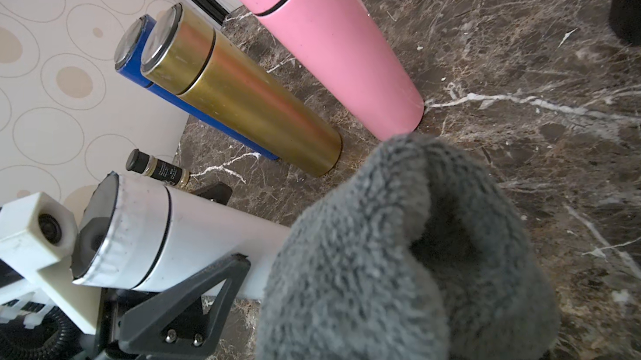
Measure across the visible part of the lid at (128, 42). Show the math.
Actual span ≈ 5.6 cm
Edges: (115, 69), (141, 17)
Apparent span = √((141 - 115)² + (69 - 17)²) = 58 px
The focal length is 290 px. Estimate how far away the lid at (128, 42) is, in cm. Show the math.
Depth = focal length × actual span / apparent span = 290 × 5.6 / 58 = 28.0 cm
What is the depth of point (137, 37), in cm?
28.1
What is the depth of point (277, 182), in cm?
42.8
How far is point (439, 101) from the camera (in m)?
0.309
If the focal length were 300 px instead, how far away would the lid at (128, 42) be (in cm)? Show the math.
Depth = focal length × actual span / apparent span = 300 × 5.6 / 58 = 29.0 cm
